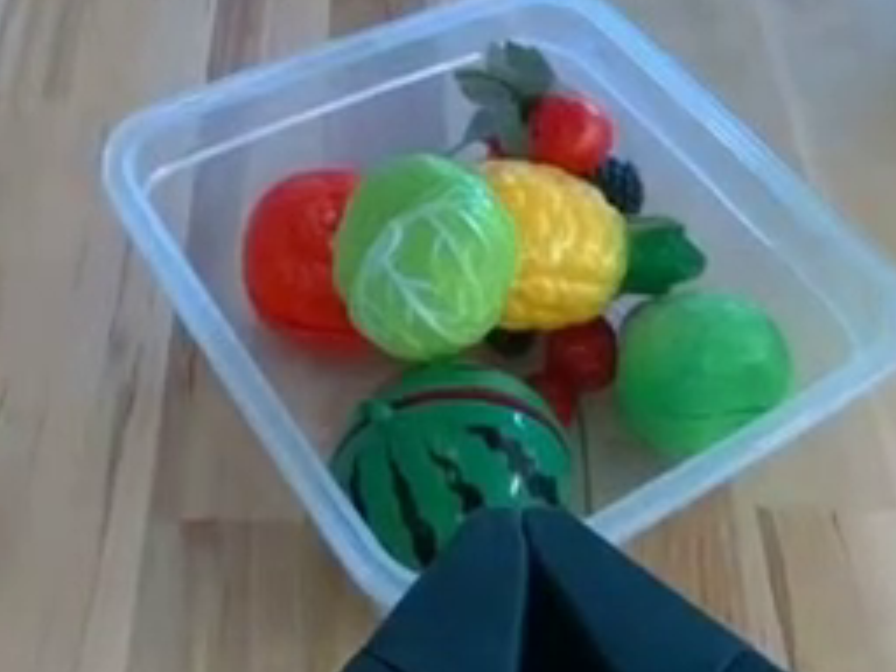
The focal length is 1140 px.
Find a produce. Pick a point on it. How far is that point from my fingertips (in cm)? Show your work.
Where the fingertips would meet: at (520, 557), depth ≈ 10.9 cm
Produce: at (428, 239), depth ≈ 28.4 cm
Forward = object depth − fingertip depth = 28.4 − 10.9 = 17.5 cm
Right of the fingertips ≈ -0.6 cm
Down from the fingertips ≈ -5.0 cm
Straight-line distance = √(forward² + right² + down²) = √(17.5² + (-0.6)² + (-5.0)²) = 18.2 cm
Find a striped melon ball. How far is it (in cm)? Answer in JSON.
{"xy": [453, 449], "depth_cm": 27.5}
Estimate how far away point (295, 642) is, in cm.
31.2
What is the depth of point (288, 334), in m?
0.35
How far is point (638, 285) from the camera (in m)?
0.35
